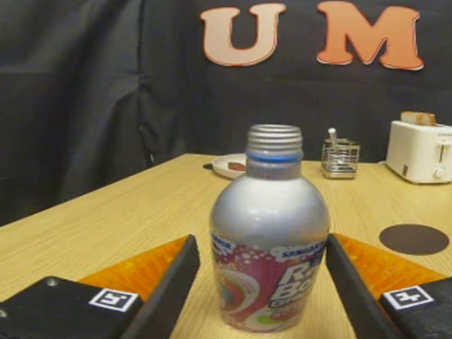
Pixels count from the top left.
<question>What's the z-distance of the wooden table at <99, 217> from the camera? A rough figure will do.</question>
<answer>14 inches</answer>
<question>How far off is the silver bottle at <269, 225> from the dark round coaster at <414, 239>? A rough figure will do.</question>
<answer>11 inches</answer>
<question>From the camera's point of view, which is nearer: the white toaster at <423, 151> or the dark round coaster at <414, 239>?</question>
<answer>The dark round coaster</answer>
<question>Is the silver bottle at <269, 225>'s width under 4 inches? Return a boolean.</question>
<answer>True</answer>
